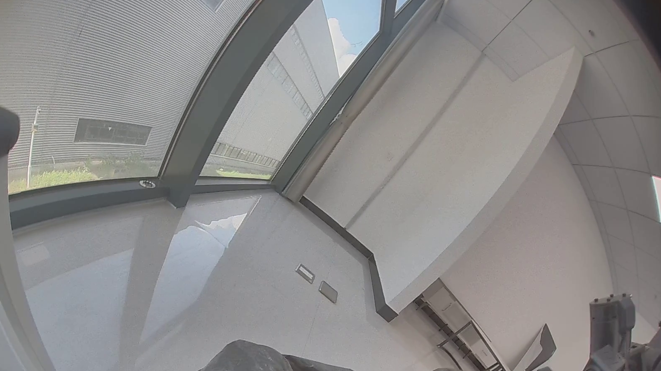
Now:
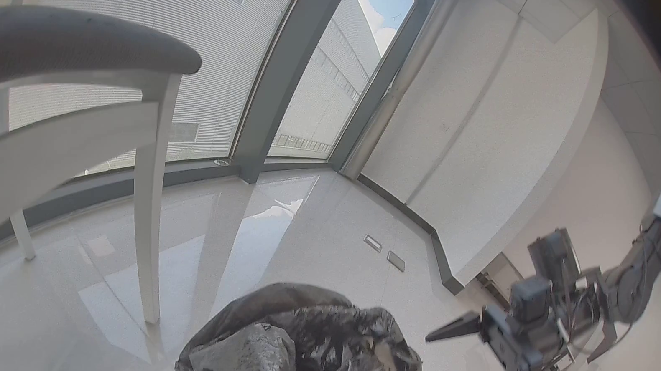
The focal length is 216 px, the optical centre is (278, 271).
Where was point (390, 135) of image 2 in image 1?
[336, 160]
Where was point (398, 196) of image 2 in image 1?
[338, 221]
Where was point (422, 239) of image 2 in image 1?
[359, 263]
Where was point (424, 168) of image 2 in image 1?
[366, 194]
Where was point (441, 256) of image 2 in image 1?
[377, 281]
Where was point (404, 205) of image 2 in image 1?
[344, 229]
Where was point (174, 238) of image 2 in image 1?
[81, 276]
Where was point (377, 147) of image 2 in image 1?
[322, 171]
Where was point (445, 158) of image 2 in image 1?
[387, 186]
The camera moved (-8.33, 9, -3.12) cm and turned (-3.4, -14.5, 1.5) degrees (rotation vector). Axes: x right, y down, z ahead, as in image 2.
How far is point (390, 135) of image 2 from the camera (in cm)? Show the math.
Match in image 1: (336, 160)
Lens distortion: too large to triangulate
Estimated depth ≈ 187.0 cm
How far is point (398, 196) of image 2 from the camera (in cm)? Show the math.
Match in image 1: (338, 221)
Lens distortion: too large to triangulate
Estimated depth ≈ 214.1 cm
